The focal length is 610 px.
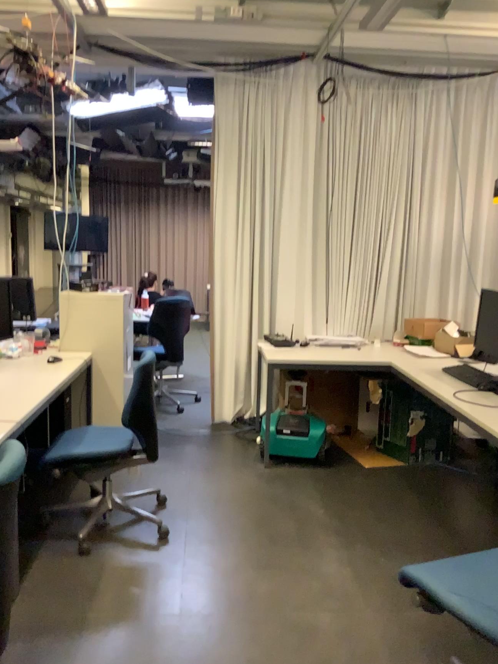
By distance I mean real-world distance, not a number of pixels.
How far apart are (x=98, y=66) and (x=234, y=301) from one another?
2.02 m

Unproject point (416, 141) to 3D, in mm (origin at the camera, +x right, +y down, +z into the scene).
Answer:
(1299, -1472, 4753)

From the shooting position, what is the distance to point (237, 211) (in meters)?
4.74

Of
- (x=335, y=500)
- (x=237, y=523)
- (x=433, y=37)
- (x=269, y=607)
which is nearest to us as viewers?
(x=269, y=607)

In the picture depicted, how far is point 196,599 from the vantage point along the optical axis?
2.53 m

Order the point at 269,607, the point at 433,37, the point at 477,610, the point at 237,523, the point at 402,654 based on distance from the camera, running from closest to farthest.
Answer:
the point at 477,610, the point at 402,654, the point at 269,607, the point at 237,523, the point at 433,37

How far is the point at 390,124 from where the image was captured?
4722 millimetres

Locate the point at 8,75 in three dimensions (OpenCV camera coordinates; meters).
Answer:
(-1.14, -1.22, 2.88)

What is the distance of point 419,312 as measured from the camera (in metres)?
4.94

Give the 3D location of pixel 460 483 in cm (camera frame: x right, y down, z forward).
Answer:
(133, 95, 387)

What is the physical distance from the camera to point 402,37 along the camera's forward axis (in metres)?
4.03

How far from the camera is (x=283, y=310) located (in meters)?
4.93

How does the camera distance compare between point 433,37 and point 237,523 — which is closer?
point 237,523

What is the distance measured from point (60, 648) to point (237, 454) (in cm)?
224

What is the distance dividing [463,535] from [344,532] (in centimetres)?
60

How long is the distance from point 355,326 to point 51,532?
2854 millimetres

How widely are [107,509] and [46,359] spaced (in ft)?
3.39

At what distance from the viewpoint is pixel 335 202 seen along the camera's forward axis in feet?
15.7

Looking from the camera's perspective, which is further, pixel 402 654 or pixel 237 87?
pixel 237 87

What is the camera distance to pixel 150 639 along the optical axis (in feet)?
7.42

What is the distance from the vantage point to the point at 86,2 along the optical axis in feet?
12.7

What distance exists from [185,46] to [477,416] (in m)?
3.17

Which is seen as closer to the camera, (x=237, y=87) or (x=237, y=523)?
(x=237, y=523)
